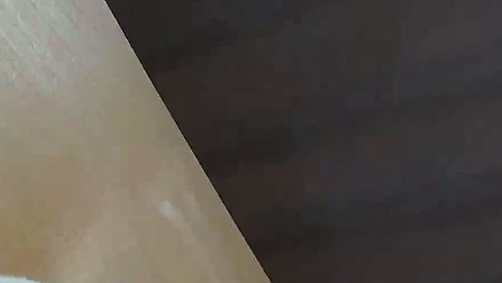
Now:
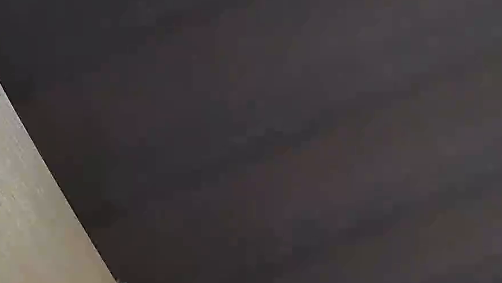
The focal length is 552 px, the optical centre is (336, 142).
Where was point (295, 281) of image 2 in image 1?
[412, 131]
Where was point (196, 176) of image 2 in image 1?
out of view
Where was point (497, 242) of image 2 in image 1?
out of view
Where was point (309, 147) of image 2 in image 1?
out of view
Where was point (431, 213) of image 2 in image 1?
out of view
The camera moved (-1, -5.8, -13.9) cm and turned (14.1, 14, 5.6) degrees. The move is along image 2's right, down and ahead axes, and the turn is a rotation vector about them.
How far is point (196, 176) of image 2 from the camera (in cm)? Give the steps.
Same point in image 1: out of view, so can't triangulate
Depth by eye: about 96.3 cm
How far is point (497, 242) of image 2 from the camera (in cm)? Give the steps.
Same point in image 1: out of view, so can't triangulate
Depth by eye: about 103.8 cm
